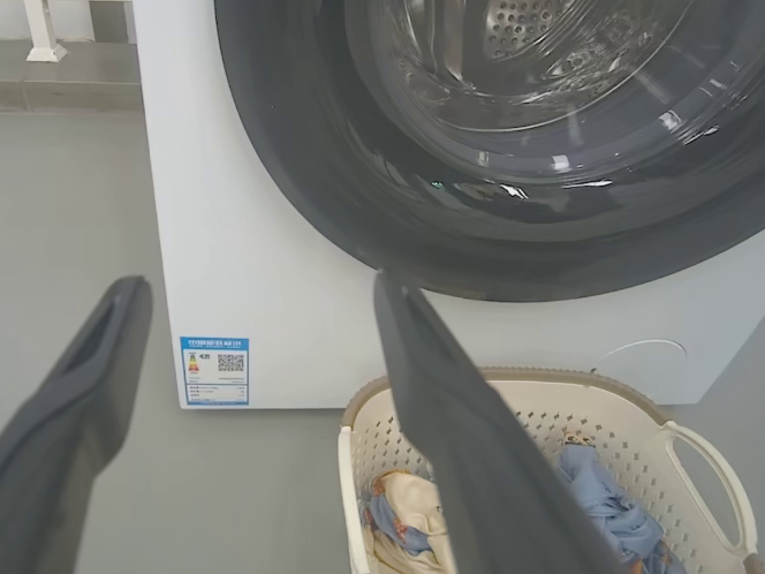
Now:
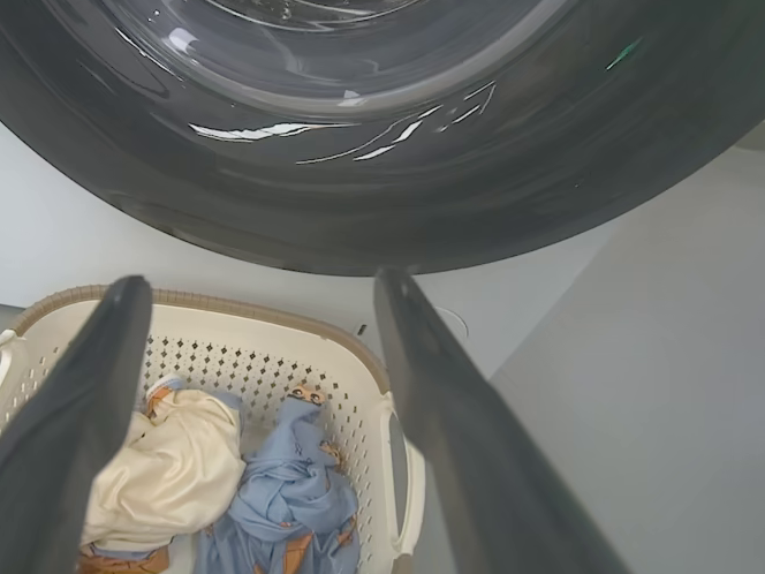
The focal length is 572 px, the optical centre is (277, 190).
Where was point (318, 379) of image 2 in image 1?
[580, 425]
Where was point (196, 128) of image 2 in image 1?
[481, 228]
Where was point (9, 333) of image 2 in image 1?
[347, 429]
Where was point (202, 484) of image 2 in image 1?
hidden
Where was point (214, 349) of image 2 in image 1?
hidden
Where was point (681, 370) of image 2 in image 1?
out of view
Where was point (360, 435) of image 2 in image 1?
[638, 466]
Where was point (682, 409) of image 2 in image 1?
out of view
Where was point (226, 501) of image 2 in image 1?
hidden
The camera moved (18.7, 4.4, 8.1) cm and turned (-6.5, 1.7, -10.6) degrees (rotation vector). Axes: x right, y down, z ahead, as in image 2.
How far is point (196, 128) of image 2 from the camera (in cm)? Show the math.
In image 1: (481, 228)
Lens distortion: small
Corrected for the turn = (481, 228) rotated by (6.5, -1.7, 10.6) degrees = (457, 198)
Disparity in x = 457 - 196 = 261 px
Pixels from centre = 457 - 277 = 180 px
Depth = (focal length * move right - pixels from centre * move ahead) / disparity = (572 * 18.7 - 180 * 8.1) / 261 = (10696.4 - 1458) / 261 = 9238.4 / 261 = 35.4 cm
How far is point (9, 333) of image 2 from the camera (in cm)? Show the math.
In image 1: (347, 429)
Lens distortion: small
Corrected for the turn = (347, 429) rotated by (6.5, -1.7, 10.6) degrees = (290, 363)
Disparity in x = 290 - 9 = 281 px
Pixels from centre = 290 - 277 = 13 px
Depth = (focal length * move right - pixels from centre * move ahead) / disparity = (572 * 18.7 - 13 * 8.1) / 281 = (10696.4 - 105.3) / 281 = 10591.1 / 281 = 37.7 cm
